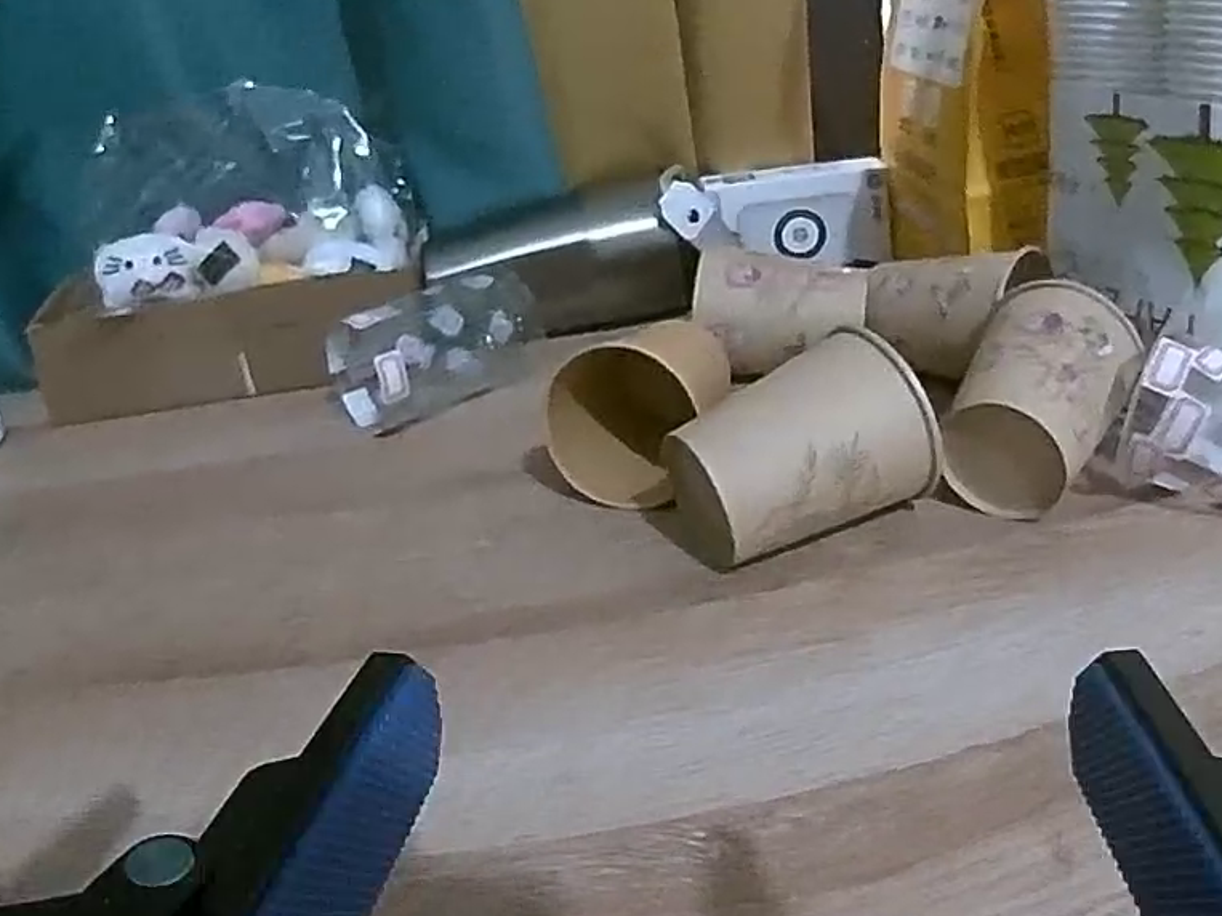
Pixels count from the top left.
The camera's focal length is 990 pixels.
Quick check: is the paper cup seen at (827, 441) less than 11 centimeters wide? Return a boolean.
true

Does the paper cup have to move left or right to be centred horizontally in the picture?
left

